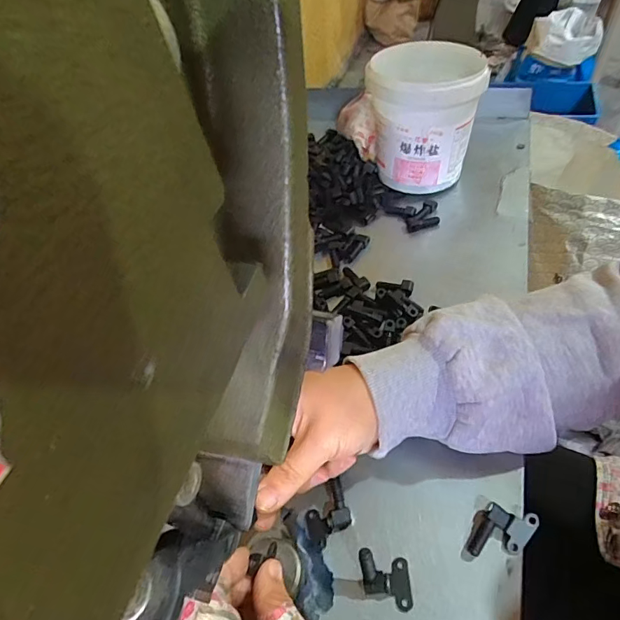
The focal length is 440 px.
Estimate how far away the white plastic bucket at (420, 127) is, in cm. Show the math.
Edges: (428, 40), (427, 194)
Real span ≈ 17.5 cm
Apparent span = √((428 - 427)² + (194 - 40)²) = 154 px
Depth = focal length · real span / apparent span = 440 · 17.5 / 154 = 50.0 cm
